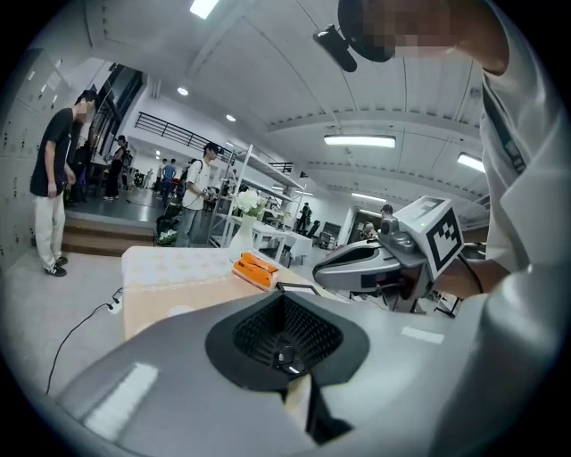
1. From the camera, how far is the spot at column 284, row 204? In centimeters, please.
390.7
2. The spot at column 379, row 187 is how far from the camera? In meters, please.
3.918
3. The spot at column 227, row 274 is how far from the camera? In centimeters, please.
42.6
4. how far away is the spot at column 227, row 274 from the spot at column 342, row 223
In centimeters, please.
486.9
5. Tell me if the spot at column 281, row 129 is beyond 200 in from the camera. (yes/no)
no
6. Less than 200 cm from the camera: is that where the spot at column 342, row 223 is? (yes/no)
no
